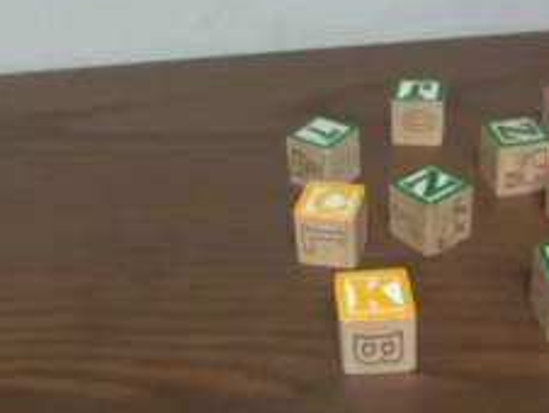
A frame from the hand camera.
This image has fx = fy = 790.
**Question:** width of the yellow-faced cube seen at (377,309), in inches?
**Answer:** About 1.2 inches.

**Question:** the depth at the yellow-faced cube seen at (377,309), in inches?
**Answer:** About 12.2 inches.

